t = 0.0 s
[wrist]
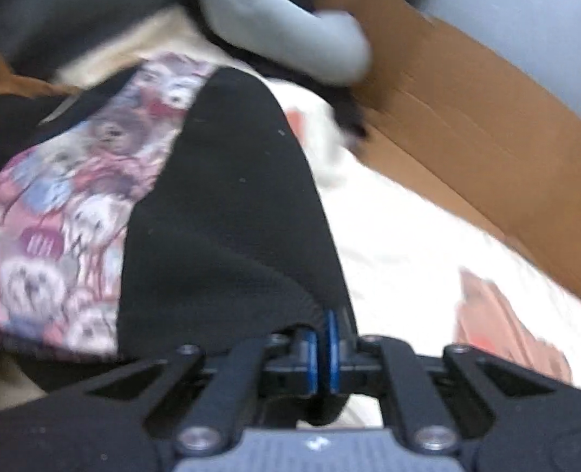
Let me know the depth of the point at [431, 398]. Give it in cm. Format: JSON {"value_cm": 6.8}
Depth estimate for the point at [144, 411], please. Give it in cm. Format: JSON {"value_cm": 6.7}
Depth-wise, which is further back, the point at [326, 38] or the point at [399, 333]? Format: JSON {"value": "point at [326, 38]"}
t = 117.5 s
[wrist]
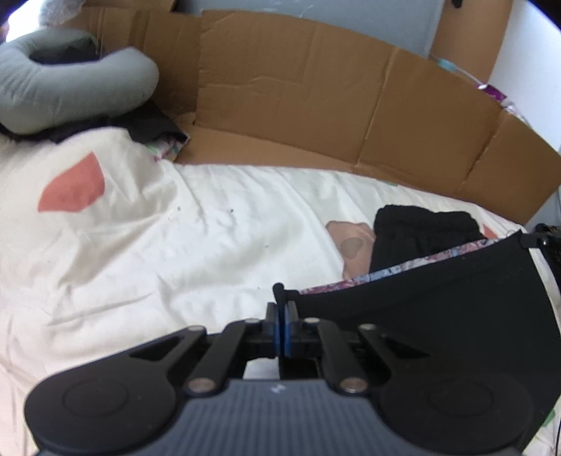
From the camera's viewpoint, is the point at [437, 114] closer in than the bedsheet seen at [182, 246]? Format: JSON {"value": false}
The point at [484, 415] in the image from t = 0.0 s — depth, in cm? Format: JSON {"value_cm": 6.3}
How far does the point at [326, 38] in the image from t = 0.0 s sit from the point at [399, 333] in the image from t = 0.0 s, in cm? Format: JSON {"value_cm": 34.5}
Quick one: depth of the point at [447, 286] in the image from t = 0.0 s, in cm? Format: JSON {"value_cm": 38.7}
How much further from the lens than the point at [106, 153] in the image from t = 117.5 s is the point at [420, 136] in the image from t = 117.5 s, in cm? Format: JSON {"value_cm": 16.8}
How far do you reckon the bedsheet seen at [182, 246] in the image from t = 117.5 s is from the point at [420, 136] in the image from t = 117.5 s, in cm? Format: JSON {"value_cm": 37.8}
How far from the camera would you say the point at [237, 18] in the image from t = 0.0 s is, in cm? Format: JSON {"value_cm": 42.7}
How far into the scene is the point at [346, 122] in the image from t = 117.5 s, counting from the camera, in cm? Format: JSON {"value_cm": 33.3}
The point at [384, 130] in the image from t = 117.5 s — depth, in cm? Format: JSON {"value_cm": 34.3}
